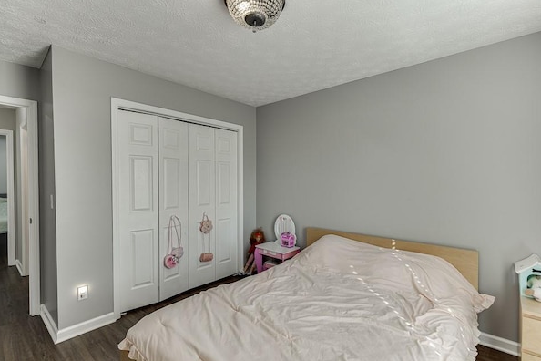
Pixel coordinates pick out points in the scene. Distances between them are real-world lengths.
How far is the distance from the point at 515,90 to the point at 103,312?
397 centimetres

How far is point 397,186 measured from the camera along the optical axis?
259 cm

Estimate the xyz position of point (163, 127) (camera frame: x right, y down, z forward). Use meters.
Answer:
(-1.17, -0.58, 2.94)

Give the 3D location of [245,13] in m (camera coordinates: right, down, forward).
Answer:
(-0.14, -0.96, 1.54)

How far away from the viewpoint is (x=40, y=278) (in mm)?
2677

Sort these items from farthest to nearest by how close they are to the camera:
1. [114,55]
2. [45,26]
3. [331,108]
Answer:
[331,108]
[114,55]
[45,26]

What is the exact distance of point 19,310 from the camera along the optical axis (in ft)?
8.99

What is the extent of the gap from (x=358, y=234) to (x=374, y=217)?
257 millimetres

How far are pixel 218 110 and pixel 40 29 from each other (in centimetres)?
180

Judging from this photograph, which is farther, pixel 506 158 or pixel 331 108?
pixel 331 108

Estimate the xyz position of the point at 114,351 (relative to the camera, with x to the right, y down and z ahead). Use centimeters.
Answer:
(-124, 136, 210)

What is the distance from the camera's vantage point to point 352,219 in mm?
2897

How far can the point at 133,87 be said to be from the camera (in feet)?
8.81

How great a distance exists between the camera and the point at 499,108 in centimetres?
208

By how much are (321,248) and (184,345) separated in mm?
1644

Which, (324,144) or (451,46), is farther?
(324,144)

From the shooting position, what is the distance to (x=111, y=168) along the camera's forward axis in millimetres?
2544

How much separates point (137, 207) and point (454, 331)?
2.80 metres

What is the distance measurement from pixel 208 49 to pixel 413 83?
74.8 inches

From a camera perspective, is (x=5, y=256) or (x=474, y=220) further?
(x=5, y=256)

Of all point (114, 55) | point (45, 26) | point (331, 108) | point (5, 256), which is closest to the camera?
point (45, 26)

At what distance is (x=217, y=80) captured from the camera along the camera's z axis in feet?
9.57

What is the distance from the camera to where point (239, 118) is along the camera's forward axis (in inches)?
147
